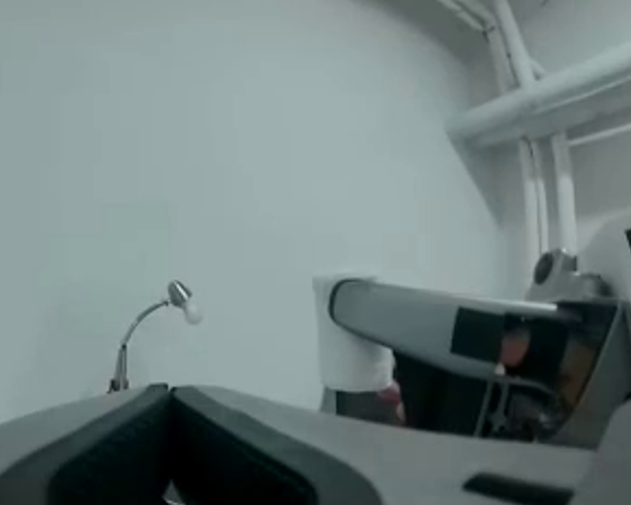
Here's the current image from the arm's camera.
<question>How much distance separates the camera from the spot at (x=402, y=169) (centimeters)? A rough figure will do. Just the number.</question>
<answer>176</answer>
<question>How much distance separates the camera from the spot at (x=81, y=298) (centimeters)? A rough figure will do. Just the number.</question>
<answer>88</answer>
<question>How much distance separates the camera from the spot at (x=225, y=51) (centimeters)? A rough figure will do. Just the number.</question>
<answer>125</answer>
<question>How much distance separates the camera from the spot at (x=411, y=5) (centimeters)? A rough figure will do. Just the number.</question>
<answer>209</answer>
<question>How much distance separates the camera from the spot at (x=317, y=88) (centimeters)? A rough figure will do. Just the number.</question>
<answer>150</answer>
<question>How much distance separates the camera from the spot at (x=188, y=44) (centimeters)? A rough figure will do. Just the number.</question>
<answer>115</answer>
